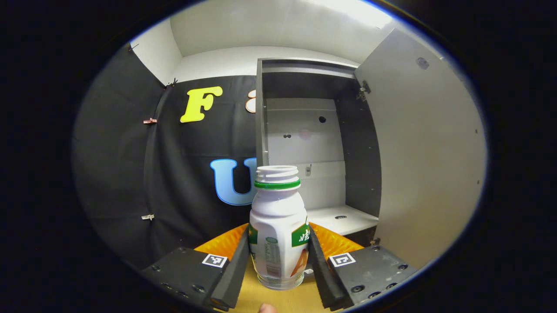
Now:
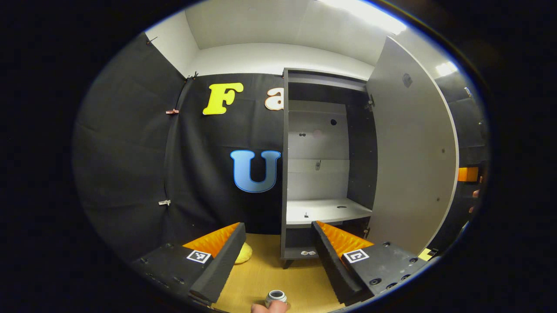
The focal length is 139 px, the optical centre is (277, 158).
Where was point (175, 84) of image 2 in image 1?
[154, 92]
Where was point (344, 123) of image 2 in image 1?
[335, 119]
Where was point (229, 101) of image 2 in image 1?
[207, 107]
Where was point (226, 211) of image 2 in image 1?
[211, 226]
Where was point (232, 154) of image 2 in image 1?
[212, 163]
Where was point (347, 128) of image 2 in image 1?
[338, 124]
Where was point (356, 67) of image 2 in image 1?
[343, 60]
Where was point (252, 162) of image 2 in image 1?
[234, 172]
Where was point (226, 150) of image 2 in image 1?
[206, 159]
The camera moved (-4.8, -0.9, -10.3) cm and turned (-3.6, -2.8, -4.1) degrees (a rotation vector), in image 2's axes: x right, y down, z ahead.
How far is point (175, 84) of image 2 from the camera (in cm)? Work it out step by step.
Same point in image 1: (154, 92)
Lens distortion: too large to triangulate
Estimated depth ≈ 72.4 cm
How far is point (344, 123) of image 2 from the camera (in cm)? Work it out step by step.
Same point in image 1: (335, 119)
Lens distortion: too large to triangulate
Estimated depth ≈ 71.5 cm
